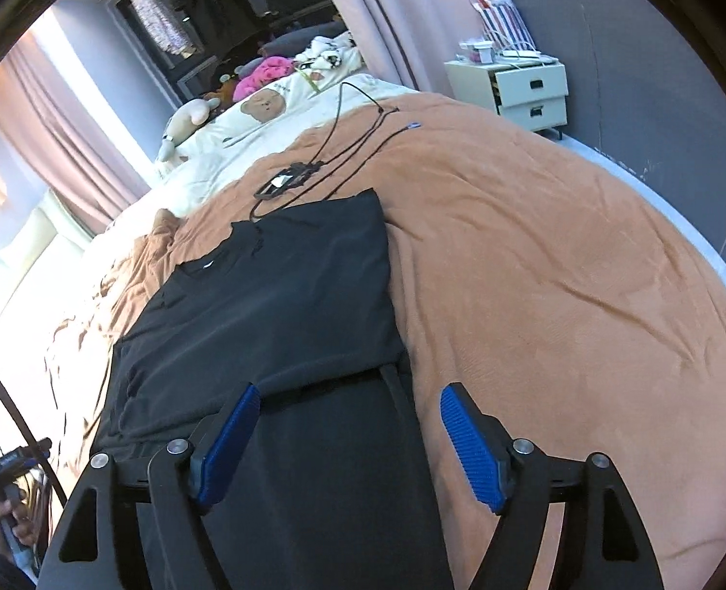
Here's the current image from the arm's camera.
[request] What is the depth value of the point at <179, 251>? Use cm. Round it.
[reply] About 60 centimeters.
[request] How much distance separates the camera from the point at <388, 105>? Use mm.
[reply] About 660 millimeters.
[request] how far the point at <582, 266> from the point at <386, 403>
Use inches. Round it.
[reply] About 9 inches.
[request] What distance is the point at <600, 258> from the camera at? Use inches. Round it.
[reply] About 10 inches.
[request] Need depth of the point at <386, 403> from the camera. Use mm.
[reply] About 234 millimeters.
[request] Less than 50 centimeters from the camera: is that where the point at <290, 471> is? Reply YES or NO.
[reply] YES.
